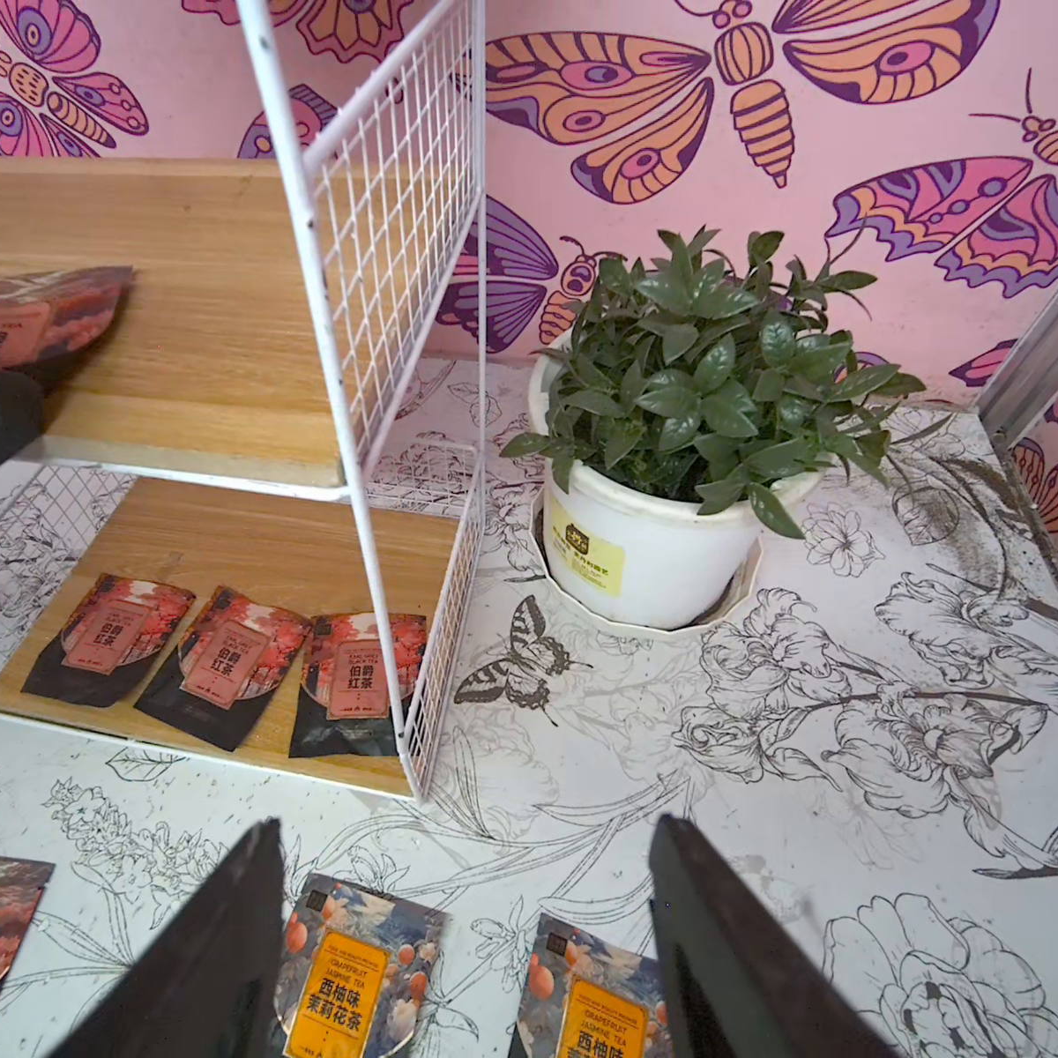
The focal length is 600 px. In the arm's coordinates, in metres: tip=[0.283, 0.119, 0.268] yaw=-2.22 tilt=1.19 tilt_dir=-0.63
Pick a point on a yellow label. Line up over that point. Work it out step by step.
Yellow label: at (593, 548)
Spot straight below the gripper: (489, 1015)
Error right in the image ≈ 0.067 m
Error up in the image ≈ 0.200 m
Image right, in the arm's axes = (cos(yaw), sin(yaw)) = (cos(-2.22), sin(-2.22)) = (-0.605, -0.797)
Image up, in the arm's axes = (-sin(yaw), cos(yaw)) = (0.797, -0.605)
Move = error right * image right + error up * image up = 0.067 * (-0.605, -0.797) + 0.200 * (0.797, -0.605) = (0.119, -0.174) m
Target = tip + move = (0.283, 0.119) + (0.119, -0.174) = (0.402, -0.055) m
Distance to move = sqrt(0.119^2 + (-0.174)^2) = 0.211 m
Lined up before moving (within 0.02 m)? 0.211 >= 0.02, so no
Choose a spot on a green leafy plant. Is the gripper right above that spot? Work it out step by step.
Green leafy plant: at (707, 376)
Spot straight below the gripper: (489, 1015)
Error right in the image ≈ 0.101 m
Error up in the image ≈ 0.190 m
Image right, in the arm's axes = (cos(yaw), sin(yaw)) = (cos(-2.22), sin(-2.22)) = (-0.605, -0.797)
Image up, in the arm's axes = (-sin(yaw), cos(yaw)) = (0.797, -0.605)
Move = error right * image right + error up * image up = 0.101 * (-0.605, -0.797) + 0.190 * (0.797, -0.605) = (0.090, -0.195) m
Target = tip + move = (0.283, 0.119) + (0.090, -0.195) = (0.373, -0.076) m
Distance to move = sqrt(0.090^2 + (-0.195)^2) = 0.215 m
Lined up (within 0.02 m)? 0.215 >= 0.02, so no
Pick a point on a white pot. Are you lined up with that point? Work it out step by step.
White pot: at (644, 548)
Spot straight below the gripper: (489, 1015)
Error right in the image ≈ 0.091 m
Error up in the image ≈ 0.185 m
Image right, in the arm's axes = (cos(yaw), sin(yaw)) = (cos(-2.22), sin(-2.22)) = (-0.605, -0.797)
Image up, in the arm's axes = (-sin(yaw), cos(yaw)) = (0.797, -0.605)
Move = error right * image right + error up * image up = 0.091 * (-0.605, -0.797) + 0.185 * (0.797, -0.605) = (0.092, -0.184) m
Target = tip + move = (0.283, 0.119) + (0.092, -0.184) = (0.375, -0.065) m
Distance to move = sqrt(0.092^2 + (-0.184)^2) = 0.206 m
Lined up (within 0.02 m)? 0.206 >= 0.02, so no
